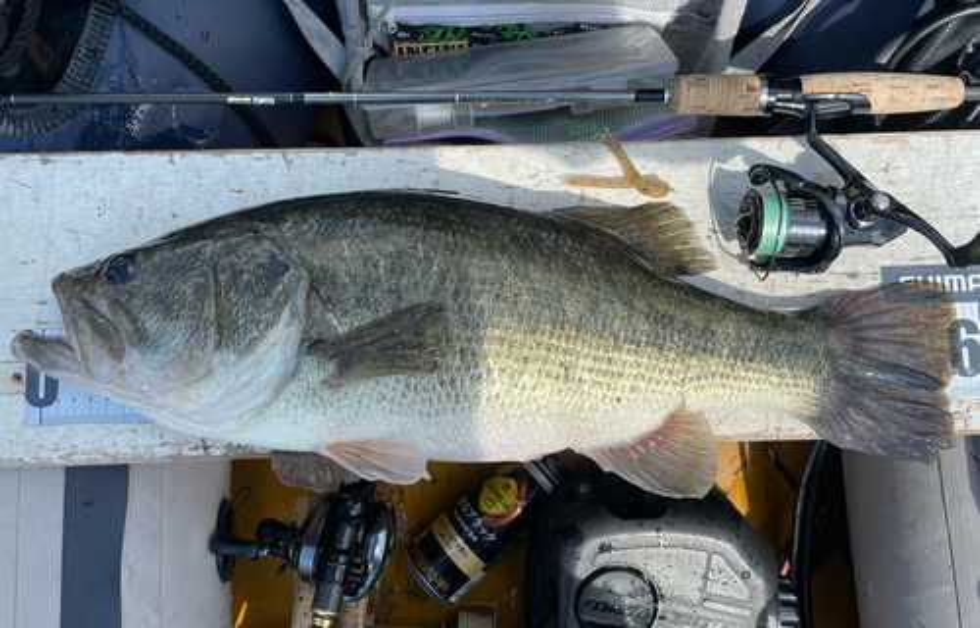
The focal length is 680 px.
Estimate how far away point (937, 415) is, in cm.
44.4
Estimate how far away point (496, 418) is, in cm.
40.3
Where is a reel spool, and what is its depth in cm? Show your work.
Location: (781, 226)
Edges: (735, 220), (828, 232)
Apparent size = √((828 - 735)² + (232 - 220)²) = 94 px
Physical size ≈ 6.3 cm
Distance = focal length × physical size / apparent size = 680 × 6.3 / 94 = 45.6 cm
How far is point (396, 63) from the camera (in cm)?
58.4
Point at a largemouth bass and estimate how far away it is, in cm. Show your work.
Location: (483, 342)
Edges: (20, 334), (945, 373)
Apparent size = √((945 - 20)² + (373 - 334)²) = 926 px
Physical size ≈ 54.2 cm
Distance = focal length × physical size / apparent size = 680 × 54.2 / 926 = 39.8 cm
